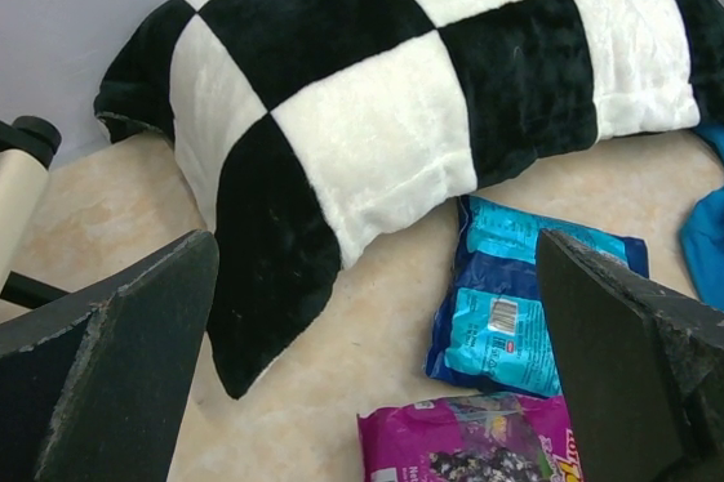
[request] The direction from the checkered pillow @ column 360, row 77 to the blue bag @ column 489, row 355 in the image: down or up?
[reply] Down
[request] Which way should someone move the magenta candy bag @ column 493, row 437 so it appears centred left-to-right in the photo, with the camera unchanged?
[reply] Left
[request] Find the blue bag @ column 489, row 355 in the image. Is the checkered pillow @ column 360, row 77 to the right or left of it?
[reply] Left
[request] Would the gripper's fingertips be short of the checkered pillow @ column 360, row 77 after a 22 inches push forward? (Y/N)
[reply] N
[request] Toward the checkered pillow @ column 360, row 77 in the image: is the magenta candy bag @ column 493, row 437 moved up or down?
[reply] Up
